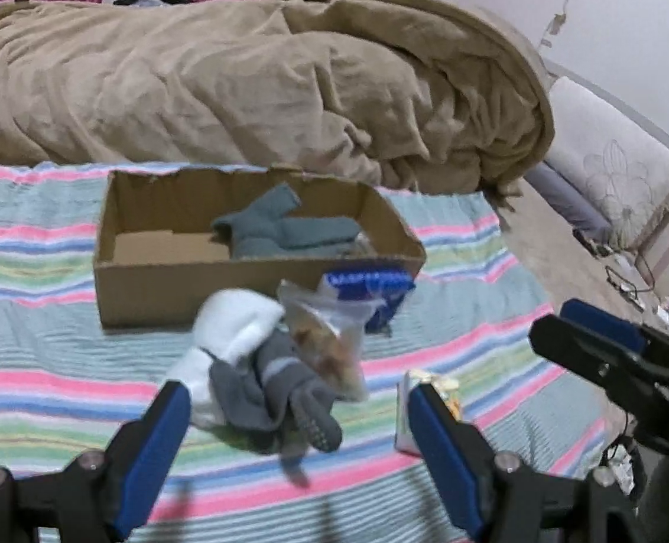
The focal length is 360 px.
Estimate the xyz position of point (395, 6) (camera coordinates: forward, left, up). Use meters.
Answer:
(0.431, -0.102, 0.395)

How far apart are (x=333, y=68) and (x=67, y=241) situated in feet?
1.283

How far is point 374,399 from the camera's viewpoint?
0.852ft

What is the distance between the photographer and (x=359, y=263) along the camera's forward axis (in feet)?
0.865

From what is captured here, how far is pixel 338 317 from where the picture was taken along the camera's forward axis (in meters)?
0.243

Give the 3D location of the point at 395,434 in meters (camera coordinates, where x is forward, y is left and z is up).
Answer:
(0.239, -0.046, -0.115)

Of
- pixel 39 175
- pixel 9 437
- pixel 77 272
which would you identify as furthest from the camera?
pixel 39 175

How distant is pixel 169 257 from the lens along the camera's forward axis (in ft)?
0.962

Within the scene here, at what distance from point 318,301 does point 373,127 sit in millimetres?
345

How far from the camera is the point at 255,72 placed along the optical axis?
0.396 metres

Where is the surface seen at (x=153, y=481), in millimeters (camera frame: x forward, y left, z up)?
(73, 45, -54)

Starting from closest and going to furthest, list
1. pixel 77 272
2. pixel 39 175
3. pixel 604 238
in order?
pixel 77 272, pixel 39 175, pixel 604 238

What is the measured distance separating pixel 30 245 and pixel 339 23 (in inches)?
21.03

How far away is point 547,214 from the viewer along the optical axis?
0.989 metres

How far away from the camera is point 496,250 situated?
1.702ft

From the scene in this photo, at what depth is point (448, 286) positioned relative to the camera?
403 millimetres

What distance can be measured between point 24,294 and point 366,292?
0.955 ft

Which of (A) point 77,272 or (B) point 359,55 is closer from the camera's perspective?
(A) point 77,272

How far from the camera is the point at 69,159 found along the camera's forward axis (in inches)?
13.66

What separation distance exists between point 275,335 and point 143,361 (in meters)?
0.093

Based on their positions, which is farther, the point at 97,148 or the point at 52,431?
the point at 97,148

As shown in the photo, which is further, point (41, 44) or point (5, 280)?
point (41, 44)

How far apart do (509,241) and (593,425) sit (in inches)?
17.19
